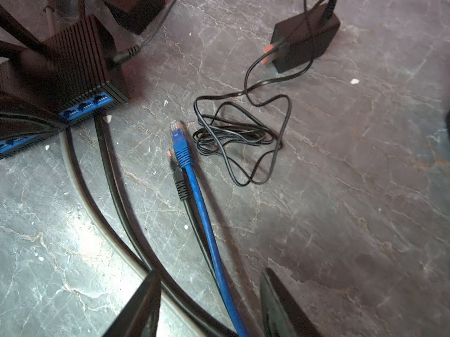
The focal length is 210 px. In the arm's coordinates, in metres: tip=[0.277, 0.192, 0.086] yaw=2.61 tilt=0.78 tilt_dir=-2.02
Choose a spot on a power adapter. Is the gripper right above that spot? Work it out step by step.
Power adapter: pixel (307, 42)
Going straight down, the gripper lands at: (212, 263)
Error right in the picture ≈ 0.086 m
Error up in the picture ≈ 0.165 m
Picture right, in the arm's axes = (cos(yaw), sin(yaw)) = (cos(2.61), sin(2.61)) = (-0.862, 0.507)
Picture up, in the arm's axes = (-sin(yaw), cos(yaw)) = (-0.507, -0.862)
Move = error right * picture right + error up * picture up = 0.086 * (-0.862, 0.507) + 0.165 * (-0.507, -0.862) = (-0.158, -0.099) m
Target = tip + move = (0.277, 0.192) + (-0.158, -0.099) = (0.119, 0.093) m
Length of the move = sqrt((-0.158)^2 + (-0.099)^2) = 0.186 m
Lined up (within 0.02 m)? 0.186 >= 0.02, so no
